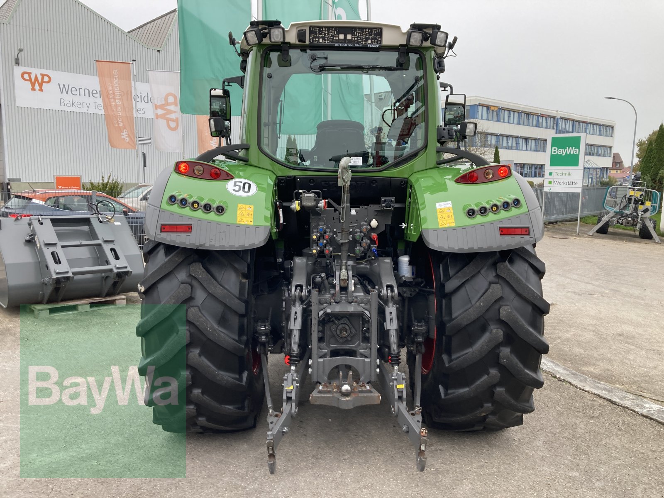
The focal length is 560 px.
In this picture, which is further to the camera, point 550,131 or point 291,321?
point 550,131

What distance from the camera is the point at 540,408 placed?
396cm

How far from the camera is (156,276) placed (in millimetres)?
3047

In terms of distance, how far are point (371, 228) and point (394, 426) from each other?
1.28m

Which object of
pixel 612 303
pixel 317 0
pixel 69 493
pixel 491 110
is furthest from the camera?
pixel 491 110

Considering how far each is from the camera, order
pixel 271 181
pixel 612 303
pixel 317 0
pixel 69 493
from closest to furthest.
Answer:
pixel 69 493 < pixel 271 181 < pixel 612 303 < pixel 317 0

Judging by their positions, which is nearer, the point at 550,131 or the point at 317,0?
the point at 317,0

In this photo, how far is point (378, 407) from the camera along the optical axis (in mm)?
3902

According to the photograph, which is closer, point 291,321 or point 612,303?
point 291,321

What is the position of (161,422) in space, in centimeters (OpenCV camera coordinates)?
(-100, 101, 325)

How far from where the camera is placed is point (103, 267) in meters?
6.53

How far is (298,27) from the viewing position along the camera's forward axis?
357 centimetres

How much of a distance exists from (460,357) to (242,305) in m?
1.23

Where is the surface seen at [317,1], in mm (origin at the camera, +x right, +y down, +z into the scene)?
(-269, -4637, 10445)

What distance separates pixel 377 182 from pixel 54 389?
9.42 feet

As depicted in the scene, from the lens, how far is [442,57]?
154 inches

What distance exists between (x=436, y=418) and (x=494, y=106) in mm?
58847

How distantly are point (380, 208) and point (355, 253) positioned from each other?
0.34 meters

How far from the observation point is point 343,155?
368 cm

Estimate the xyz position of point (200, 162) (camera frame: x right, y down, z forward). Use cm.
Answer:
(-75, -49, 316)

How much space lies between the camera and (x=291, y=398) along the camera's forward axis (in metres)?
2.90

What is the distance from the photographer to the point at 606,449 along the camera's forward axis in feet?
11.0

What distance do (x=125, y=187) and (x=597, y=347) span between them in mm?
22353
